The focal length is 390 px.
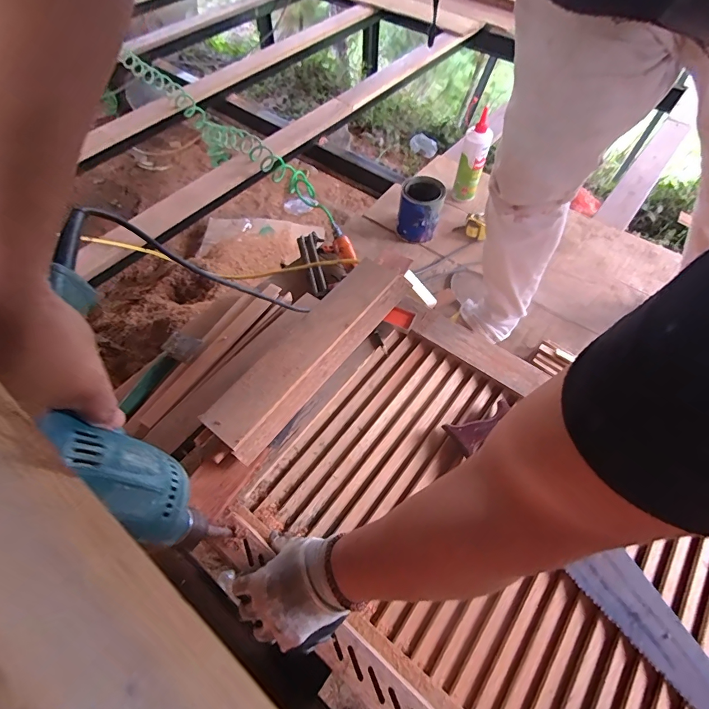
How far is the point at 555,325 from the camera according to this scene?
0.912 meters

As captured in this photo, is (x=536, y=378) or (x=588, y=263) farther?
(x=588, y=263)

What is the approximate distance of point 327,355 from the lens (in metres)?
0.599

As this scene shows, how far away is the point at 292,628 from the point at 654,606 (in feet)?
1.413

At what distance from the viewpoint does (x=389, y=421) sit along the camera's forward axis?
0.604 m

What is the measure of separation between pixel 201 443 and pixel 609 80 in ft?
2.103

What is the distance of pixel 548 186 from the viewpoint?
0.494m

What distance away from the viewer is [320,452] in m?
0.581

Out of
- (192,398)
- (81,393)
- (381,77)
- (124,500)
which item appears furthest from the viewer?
(381,77)

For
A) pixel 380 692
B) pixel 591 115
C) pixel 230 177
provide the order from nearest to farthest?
pixel 380 692 → pixel 591 115 → pixel 230 177

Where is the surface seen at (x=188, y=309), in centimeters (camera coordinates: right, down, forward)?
(-68.6, -18.6, 163.1)

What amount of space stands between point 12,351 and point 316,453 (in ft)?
1.397

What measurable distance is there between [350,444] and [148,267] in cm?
190.8

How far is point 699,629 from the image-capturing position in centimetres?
46.8

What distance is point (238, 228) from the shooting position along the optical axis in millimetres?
2396

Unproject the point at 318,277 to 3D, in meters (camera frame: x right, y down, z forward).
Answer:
(-0.084, -0.182, 0.935)

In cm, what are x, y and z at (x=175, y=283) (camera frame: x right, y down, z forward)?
(-85.6, -33.8, 188.3)

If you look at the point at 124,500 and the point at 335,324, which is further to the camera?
the point at 335,324

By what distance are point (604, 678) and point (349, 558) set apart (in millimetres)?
353

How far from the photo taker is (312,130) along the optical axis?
4.506 ft

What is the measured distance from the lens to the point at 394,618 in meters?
0.474

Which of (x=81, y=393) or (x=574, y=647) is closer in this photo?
(x=81, y=393)

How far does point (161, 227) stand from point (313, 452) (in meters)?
0.874
